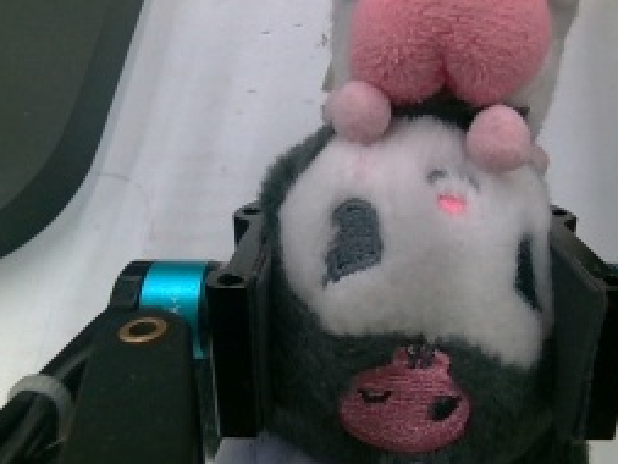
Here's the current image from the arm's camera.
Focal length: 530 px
Query: If I'm looking through this camera, how far away is the surface at (213, 218)?
Result: 10.2 inches
Query: Say how far the plush toy at (416, 286) is from the surface at (462, 184).
Result: 0.7 inches
